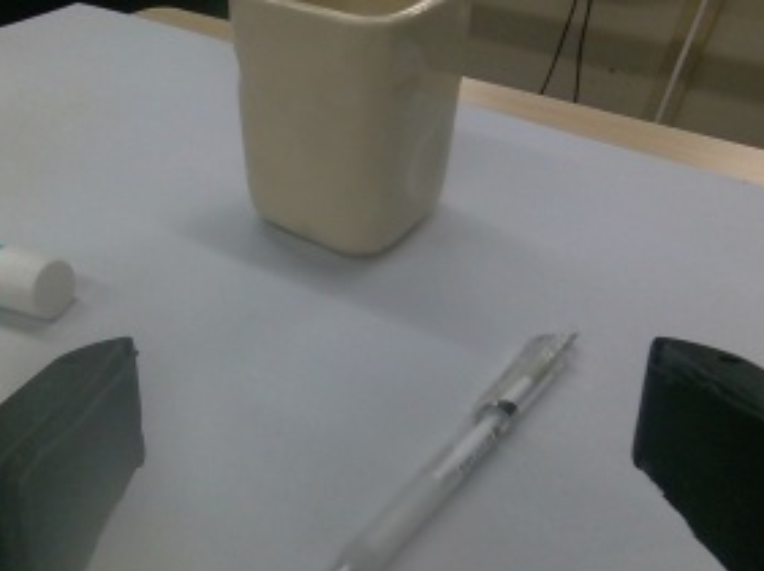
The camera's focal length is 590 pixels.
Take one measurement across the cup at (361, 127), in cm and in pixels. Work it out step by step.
Actual span ≈ 9.3 cm
Opposite edges: (243, 127), (452, 127)
Apparent span = 452 − 243 = 209 px
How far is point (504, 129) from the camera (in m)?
0.379
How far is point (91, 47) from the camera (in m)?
0.480
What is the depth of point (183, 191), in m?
0.320
